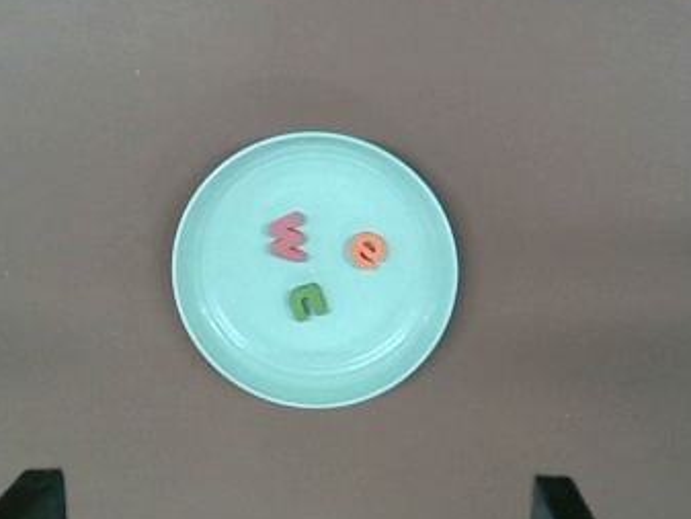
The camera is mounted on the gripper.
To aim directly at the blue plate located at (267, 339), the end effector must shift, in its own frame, down.
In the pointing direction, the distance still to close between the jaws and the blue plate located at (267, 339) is 0.413 meters.
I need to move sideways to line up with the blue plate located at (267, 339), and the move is 0.052 meters to the left.
